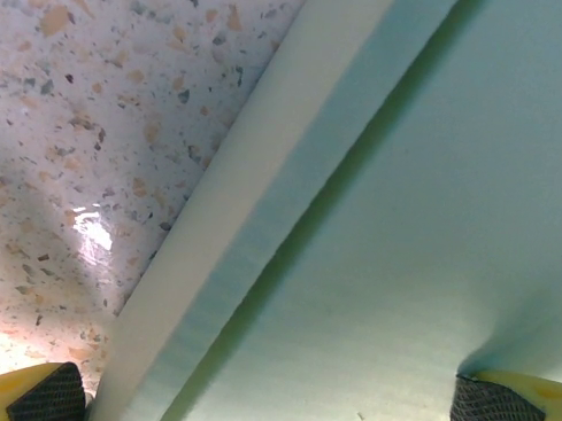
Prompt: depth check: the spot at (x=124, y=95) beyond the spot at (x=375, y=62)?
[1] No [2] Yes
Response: 2

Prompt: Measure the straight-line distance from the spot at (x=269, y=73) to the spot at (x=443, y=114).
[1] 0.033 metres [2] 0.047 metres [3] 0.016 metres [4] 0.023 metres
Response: 1

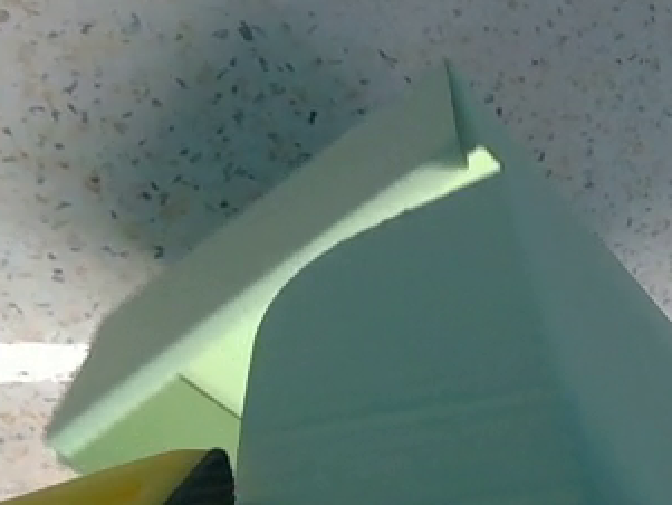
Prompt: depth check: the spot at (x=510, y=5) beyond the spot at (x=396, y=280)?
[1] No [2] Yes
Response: 2

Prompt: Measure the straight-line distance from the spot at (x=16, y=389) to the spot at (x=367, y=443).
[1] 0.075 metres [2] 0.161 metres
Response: 2

